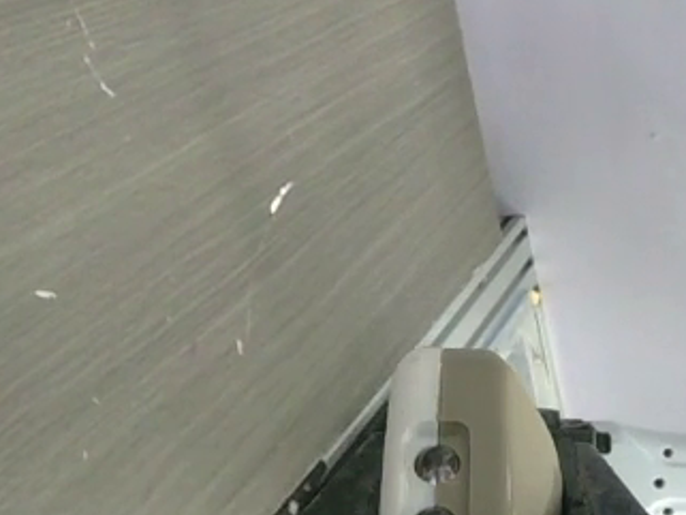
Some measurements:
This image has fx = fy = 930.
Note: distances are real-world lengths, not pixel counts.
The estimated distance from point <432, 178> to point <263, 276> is 22.1 cm.
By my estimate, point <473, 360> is 11.3 cm from the camera.
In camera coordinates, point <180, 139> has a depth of 46.9 cm.
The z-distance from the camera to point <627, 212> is 77.6 cm.
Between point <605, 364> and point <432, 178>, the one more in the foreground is point <432, 178>.
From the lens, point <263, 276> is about 51.9 cm away.
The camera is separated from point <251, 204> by 51.3 cm.
